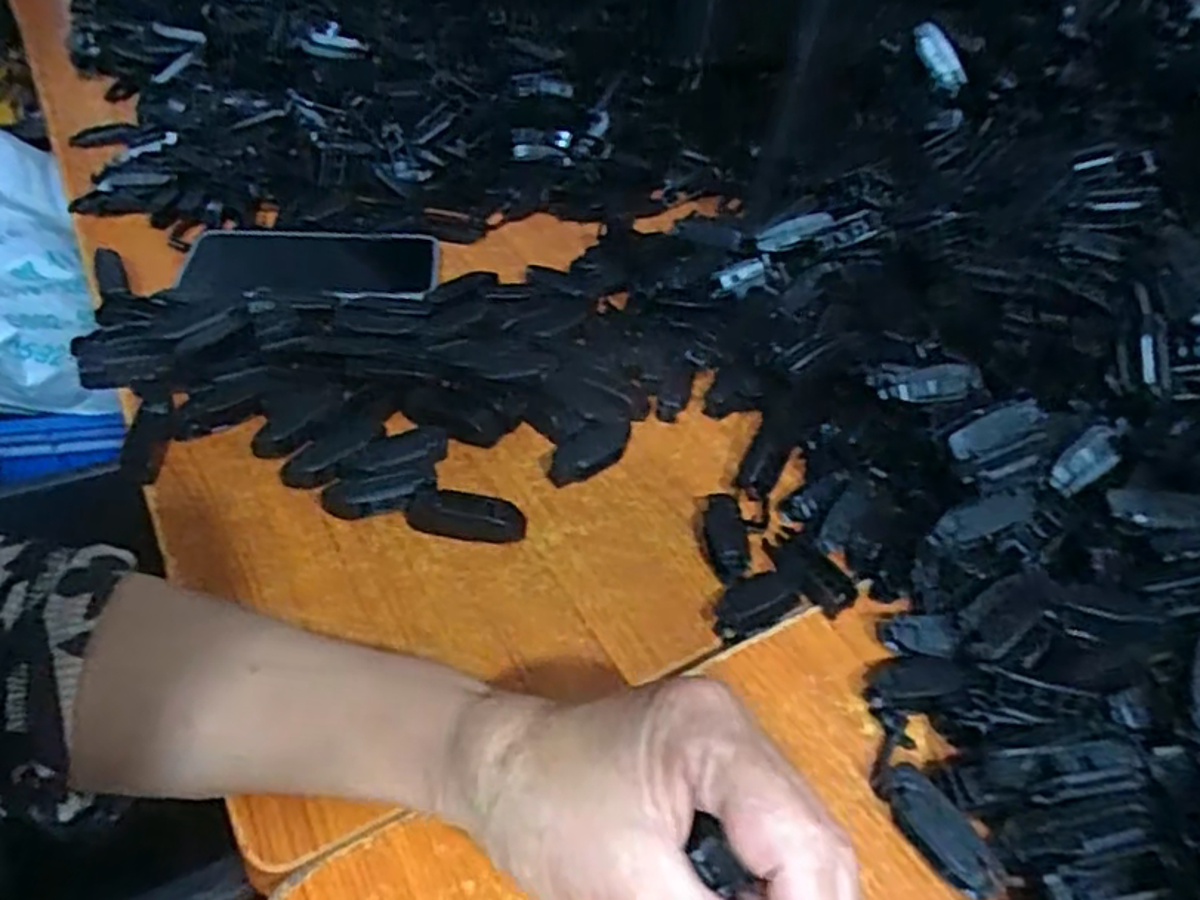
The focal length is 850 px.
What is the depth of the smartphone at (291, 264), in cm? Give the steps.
Edge pixels: (184, 264), (438, 264)
Actual size parallel to the image plane ≈ 16.8 cm
Size in the image = 438 − 184 = 254 px
Distance = focal length × actual size ÷ size in the image = 850 × 16.8 ÷ 254 = 56.2 cm
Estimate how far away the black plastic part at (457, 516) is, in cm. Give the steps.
Edge pixels: (405, 506), (527, 526)
Actual size parallel to the image plane ≈ 6.0 cm
Size in the image = √((527 − 405)² + (526 − 506)²) = 124 px
Distance = focal length × actual size ÷ size in the image = 850 × 6.0 ÷ 124 = 41.1 cm
